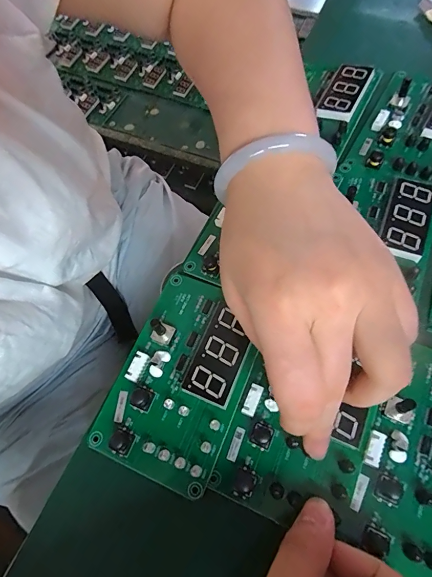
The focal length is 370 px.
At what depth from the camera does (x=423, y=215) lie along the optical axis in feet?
0.816

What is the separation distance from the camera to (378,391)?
0.160 m

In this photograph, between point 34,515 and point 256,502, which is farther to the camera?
point 34,515

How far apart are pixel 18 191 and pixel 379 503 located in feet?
0.905

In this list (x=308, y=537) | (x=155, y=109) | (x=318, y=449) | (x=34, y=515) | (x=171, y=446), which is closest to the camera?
(x=308, y=537)

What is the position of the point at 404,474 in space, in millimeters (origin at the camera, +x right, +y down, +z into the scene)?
(102, 100, 198)

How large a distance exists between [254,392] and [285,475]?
0.154ft

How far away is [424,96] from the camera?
309 mm

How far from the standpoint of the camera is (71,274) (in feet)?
1.029

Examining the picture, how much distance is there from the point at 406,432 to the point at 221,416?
10.4 cm

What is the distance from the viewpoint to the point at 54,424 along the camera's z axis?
1.276ft

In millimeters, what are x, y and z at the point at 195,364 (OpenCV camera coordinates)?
(-13, 46, 221)

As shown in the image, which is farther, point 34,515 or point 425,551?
point 34,515

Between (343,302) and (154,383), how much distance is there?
0.432ft

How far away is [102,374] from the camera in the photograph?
42.5cm

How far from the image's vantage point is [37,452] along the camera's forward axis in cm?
36.9

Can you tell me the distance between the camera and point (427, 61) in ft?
1.172

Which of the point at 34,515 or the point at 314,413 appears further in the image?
the point at 34,515

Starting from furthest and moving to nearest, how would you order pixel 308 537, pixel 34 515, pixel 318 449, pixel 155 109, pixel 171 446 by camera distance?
1. pixel 155 109
2. pixel 34 515
3. pixel 171 446
4. pixel 318 449
5. pixel 308 537

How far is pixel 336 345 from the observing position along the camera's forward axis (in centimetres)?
15.1

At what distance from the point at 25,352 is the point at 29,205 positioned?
0.105 metres

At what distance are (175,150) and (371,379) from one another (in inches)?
27.30

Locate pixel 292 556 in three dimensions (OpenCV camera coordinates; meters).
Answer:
(0.033, 0.115, 0.158)
